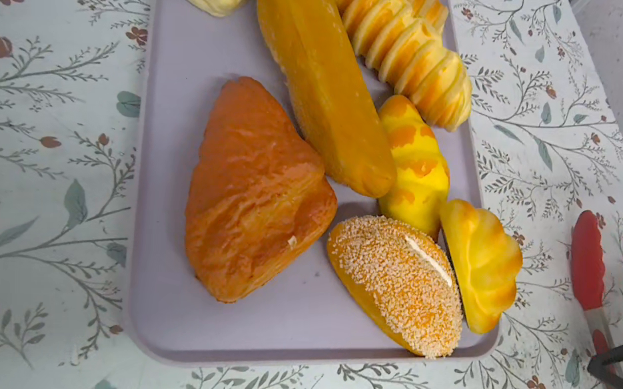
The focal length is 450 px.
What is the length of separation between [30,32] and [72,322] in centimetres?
17.9

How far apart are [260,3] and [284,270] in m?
0.185

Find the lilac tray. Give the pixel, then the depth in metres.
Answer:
(184,46), 0.357 metres

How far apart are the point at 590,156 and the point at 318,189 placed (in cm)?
35.8

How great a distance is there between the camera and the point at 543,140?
1.527ft

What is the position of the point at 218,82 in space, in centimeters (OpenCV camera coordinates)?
(-6.4, -7.3, 35.4)

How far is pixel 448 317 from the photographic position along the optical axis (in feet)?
0.911

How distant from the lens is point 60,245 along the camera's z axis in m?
0.276

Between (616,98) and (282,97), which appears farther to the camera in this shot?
(616,98)

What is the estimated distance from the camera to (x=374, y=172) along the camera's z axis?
11.93 inches

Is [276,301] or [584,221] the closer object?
[276,301]

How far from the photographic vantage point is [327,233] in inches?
12.97

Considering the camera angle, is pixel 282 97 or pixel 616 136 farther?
pixel 616 136

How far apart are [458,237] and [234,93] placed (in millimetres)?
173

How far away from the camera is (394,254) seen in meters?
0.280

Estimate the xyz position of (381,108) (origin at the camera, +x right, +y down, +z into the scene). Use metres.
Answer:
(0.062, -0.067, 0.394)

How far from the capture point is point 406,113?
1.181ft

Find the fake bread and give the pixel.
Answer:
(315, 54)

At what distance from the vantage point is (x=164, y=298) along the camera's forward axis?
0.903 ft
